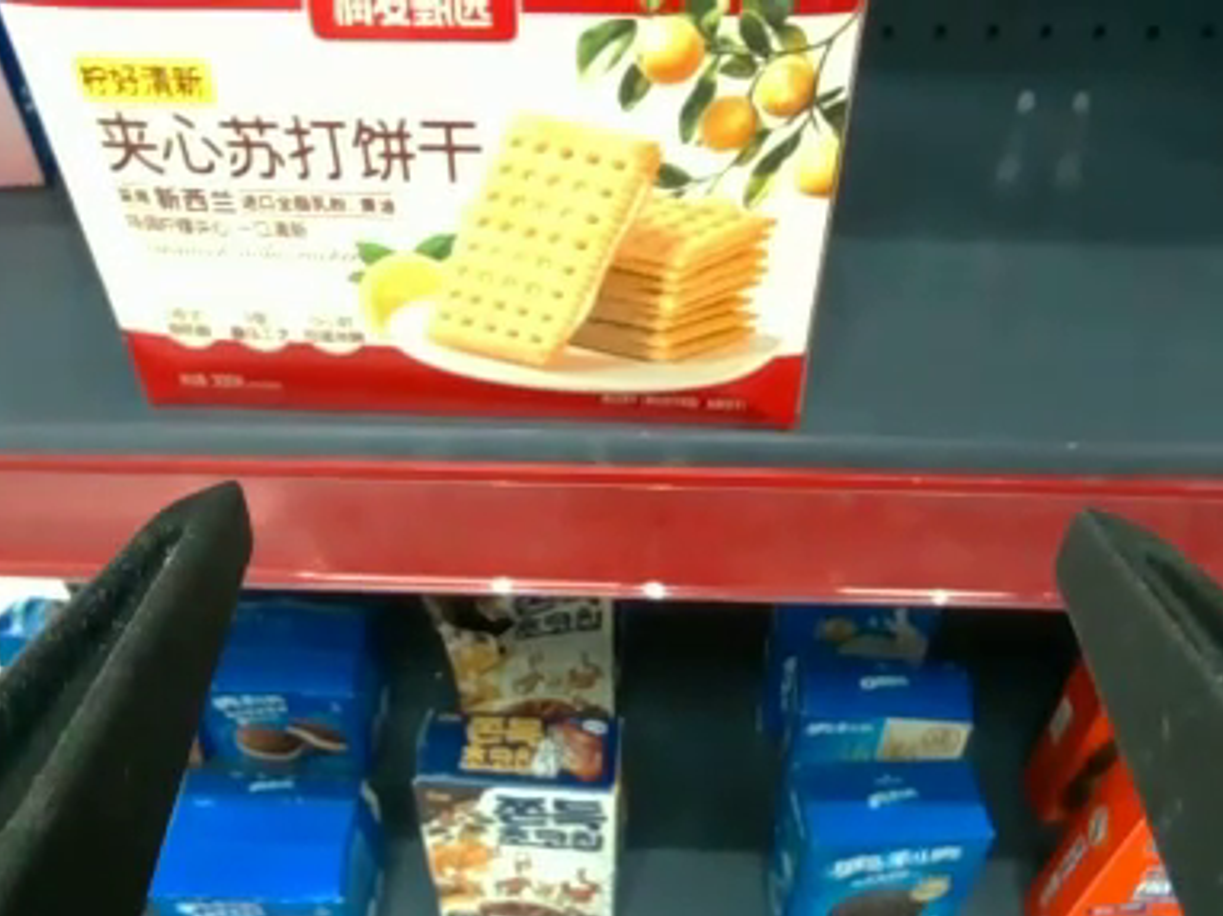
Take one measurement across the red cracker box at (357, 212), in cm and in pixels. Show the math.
Actual span: about 20.5 cm
Endpoints: (78, 212), (827, 212)
Apparent span = 827 - 78 = 749 px
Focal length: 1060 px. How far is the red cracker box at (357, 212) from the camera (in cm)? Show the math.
Distance from the camera = focal length * actual span / apparent span = 1060 * 20.5 / 749 = 29.0 cm
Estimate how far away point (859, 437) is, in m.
0.324
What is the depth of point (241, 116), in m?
0.268
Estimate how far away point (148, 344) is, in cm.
32.2
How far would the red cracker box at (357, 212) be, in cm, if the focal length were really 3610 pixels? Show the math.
Distance from the camera = focal length * actual span / apparent span = 3610 * 20.5 / 749 = 98.8 cm
